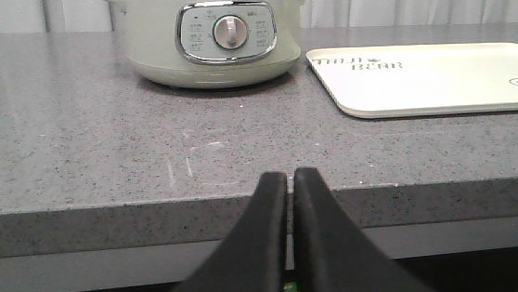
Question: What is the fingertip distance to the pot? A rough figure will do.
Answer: The fingertips are 432 mm from the pot.

